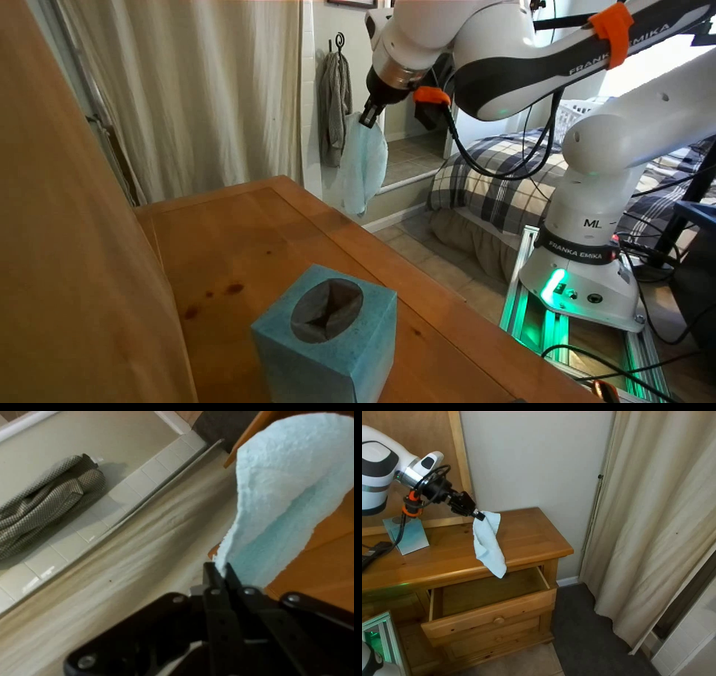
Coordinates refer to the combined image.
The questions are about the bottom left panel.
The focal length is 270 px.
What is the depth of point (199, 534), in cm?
118.3
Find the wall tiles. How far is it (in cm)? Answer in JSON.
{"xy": [44, 561], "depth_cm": 108.6}
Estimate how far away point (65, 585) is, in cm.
103.4
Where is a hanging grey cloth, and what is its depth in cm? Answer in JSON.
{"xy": [32, 513], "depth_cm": 102.0}
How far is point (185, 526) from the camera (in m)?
1.19
